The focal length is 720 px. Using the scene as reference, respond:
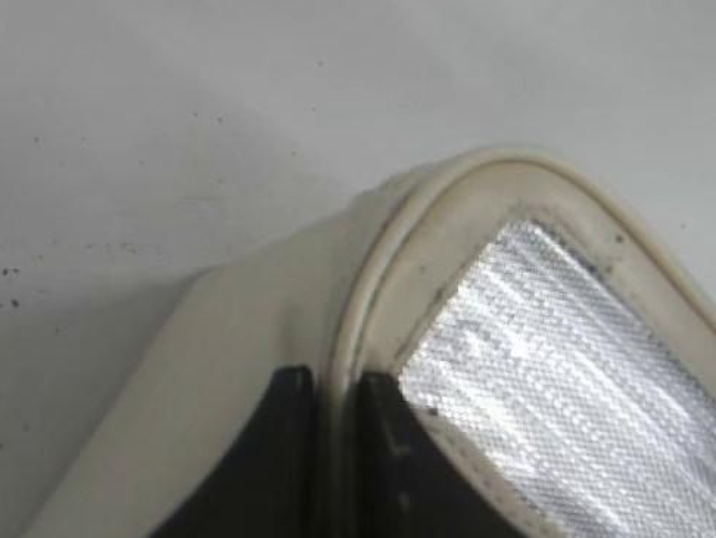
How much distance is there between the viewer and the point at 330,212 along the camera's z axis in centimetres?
27.9

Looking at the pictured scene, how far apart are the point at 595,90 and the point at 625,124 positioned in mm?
21

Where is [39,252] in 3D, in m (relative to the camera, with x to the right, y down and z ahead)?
(-0.106, -0.005, 0.236)

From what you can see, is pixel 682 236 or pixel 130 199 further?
pixel 682 236

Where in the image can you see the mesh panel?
[551,361]

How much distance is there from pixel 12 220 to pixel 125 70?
0.222 ft

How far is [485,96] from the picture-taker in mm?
319

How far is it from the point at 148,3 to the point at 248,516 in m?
0.24

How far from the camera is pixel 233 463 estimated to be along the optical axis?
87 millimetres

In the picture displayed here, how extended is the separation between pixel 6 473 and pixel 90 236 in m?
0.08

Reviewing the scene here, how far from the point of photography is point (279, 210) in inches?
10.70

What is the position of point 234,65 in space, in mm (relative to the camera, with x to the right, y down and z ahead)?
(-48, -79, 274)

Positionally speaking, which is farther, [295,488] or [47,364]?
[47,364]

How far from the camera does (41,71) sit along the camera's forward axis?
0.25 m

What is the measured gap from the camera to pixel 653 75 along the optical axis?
36.2 cm

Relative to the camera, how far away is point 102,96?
25.2 cm

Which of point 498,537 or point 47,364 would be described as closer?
point 498,537

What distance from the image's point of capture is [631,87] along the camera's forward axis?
1.163ft
